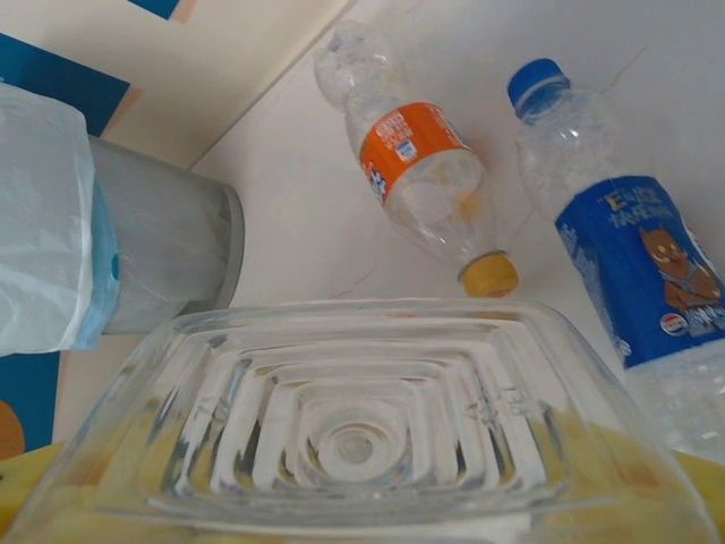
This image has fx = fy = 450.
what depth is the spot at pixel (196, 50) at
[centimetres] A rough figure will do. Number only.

53

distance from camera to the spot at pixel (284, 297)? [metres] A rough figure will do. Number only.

0.47

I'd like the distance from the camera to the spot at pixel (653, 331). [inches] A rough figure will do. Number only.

7

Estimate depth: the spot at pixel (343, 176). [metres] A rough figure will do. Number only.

0.43

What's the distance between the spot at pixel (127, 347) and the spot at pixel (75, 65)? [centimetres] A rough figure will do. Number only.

43

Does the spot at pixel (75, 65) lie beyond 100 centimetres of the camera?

No.

